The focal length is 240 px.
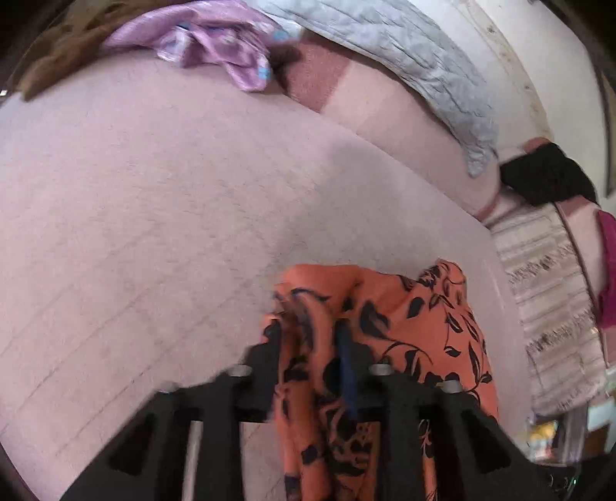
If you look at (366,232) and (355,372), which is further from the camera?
(366,232)

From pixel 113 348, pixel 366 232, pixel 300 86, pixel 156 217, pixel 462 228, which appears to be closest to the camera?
pixel 113 348

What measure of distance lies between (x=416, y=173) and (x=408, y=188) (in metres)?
0.131

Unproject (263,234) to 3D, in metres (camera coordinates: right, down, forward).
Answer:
(-0.038, -0.025, 0.203)

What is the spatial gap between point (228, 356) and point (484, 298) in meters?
0.554

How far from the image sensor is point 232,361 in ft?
0.474

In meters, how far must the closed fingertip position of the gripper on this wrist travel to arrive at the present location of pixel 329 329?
0.022

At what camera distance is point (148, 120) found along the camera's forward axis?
0.182m

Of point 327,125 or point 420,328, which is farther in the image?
point 327,125

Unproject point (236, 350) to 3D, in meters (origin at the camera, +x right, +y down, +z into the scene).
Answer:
(-0.048, 0.059, 0.149)

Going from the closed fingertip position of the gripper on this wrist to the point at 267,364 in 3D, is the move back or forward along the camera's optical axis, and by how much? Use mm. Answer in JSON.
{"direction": "back", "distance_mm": 43}

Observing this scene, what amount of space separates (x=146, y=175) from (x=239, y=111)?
16.8cm

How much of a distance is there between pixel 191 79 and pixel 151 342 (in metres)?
0.355

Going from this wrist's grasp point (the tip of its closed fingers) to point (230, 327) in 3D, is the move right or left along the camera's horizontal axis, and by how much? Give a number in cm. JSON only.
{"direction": "left", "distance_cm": 5.3}

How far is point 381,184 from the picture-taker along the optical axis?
367mm

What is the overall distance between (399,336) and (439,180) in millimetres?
549

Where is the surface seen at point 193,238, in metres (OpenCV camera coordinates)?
(-0.087, -0.019, 0.167)

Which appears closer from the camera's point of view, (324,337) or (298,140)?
(324,337)

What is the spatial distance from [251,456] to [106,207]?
0.212m

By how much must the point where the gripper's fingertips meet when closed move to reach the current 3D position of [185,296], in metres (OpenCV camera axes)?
(-0.083, -0.012, 0.016)

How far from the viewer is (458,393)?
6.3 centimetres

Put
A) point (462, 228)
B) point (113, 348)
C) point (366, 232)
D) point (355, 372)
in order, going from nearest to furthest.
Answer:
point (355, 372) < point (113, 348) < point (366, 232) < point (462, 228)

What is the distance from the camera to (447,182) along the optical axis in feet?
1.762

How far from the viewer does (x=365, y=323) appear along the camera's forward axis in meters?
0.143

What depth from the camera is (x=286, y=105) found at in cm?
33.5

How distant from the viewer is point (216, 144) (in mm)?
218

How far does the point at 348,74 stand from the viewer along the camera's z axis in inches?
13.14
